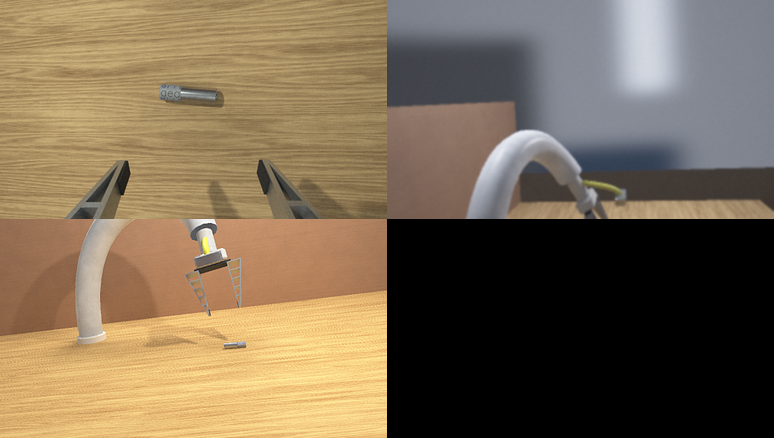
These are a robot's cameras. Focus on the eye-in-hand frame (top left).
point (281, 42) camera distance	18.5 cm
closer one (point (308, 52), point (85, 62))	point (308, 52)
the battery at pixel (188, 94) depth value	18.4 cm
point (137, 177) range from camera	20.8 cm
